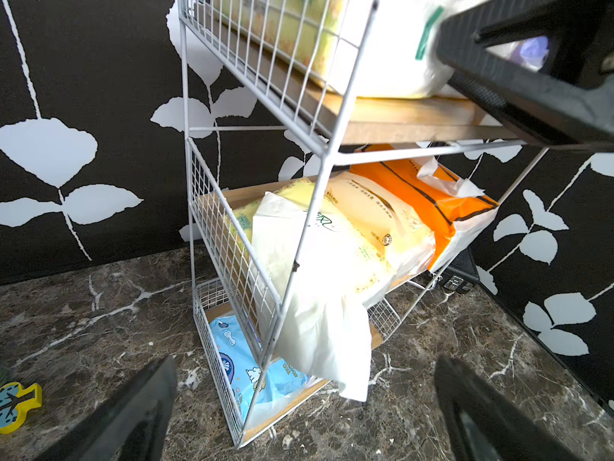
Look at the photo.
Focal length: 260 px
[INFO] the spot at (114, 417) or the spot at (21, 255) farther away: The spot at (21, 255)
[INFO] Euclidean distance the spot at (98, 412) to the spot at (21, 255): 547 millimeters
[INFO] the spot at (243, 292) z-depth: 213 millimeters
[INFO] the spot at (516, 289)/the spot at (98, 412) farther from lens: The spot at (516, 289)
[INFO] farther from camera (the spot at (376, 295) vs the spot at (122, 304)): The spot at (122, 304)
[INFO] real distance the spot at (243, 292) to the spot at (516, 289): 810 millimeters
